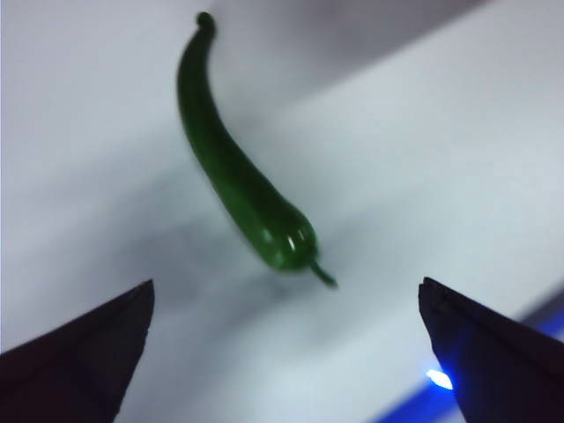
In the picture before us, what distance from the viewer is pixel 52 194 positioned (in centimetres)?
22.7

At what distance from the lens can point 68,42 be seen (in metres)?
0.243

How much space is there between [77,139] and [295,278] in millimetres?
149

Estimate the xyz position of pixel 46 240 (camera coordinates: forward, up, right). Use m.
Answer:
(0.223, -0.016, -0.134)

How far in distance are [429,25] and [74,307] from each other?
0.907 ft

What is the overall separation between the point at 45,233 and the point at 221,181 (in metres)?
0.107

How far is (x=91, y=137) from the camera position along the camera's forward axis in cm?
23.4

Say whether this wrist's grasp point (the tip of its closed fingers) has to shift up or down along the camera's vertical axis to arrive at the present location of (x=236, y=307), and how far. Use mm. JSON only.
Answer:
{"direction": "down", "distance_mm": 27}

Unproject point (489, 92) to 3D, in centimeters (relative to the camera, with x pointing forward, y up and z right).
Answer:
(26.3, 7.8, 13.1)

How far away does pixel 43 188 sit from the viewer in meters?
0.227

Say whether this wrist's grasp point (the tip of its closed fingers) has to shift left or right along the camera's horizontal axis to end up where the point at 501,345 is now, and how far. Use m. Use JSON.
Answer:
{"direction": "right", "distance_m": 0.041}

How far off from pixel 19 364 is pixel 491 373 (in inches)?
3.39

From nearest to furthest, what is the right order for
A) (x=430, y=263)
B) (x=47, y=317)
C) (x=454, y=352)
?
(x=454, y=352)
(x=47, y=317)
(x=430, y=263)

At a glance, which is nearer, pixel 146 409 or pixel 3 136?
pixel 146 409

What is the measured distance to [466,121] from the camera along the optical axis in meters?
0.258

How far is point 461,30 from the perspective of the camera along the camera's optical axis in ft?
0.880

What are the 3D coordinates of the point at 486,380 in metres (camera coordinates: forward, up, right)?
(0.056, -0.023, 0.028)

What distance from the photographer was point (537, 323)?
0.243m

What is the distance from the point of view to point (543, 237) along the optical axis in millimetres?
252

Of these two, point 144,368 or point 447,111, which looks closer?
point 144,368

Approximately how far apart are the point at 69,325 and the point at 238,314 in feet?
0.492

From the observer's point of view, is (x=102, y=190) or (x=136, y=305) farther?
(x=102, y=190)

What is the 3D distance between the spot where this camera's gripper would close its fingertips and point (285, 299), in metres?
0.100

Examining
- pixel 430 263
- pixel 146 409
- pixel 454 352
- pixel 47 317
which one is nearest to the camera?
pixel 146 409

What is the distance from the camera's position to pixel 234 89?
0.244 meters

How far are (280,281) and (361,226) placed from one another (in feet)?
0.192

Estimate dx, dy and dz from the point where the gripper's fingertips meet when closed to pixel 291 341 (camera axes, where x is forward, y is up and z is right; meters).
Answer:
(0.093, -0.046, 0.002)
